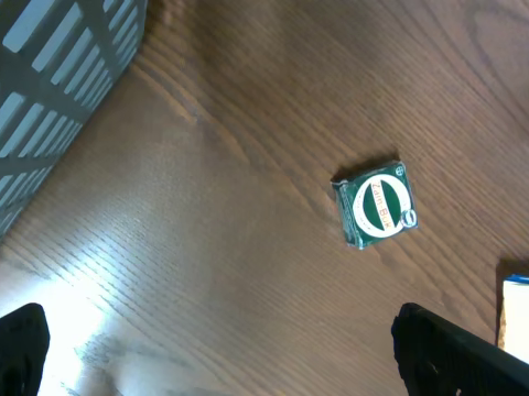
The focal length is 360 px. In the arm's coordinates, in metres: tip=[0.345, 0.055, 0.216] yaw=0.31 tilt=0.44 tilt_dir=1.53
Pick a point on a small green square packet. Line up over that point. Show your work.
Small green square packet: pixel (377, 206)
Where the gripper would land: (175, 225)
Gap right in the picture ≈ 0.177 m
Gap up in the picture ≈ 0.020 m
Picture right, in the arm's axes = (cos(yaw), sin(yaw)) = (cos(0.31), sin(0.31)) = (0.952, 0.305)
Picture up, in the arm's axes = (-sin(yaw), cos(yaw)) = (-0.305, 0.952)
Move = gap right × picture right + gap up × picture up = 0.177 × (0.952, 0.305) + 0.020 × (-0.305, 0.952) = (0.162, 0.073) m
Goal = tip + move = (0.345, 0.055) + (0.162, 0.073) = (0.507, 0.128) m
Distance to move = √(0.162² + 0.073²) = 0.178 m
Lined up to begin with (within 0.02 m)? 0.178 ≥ 0.02, so no
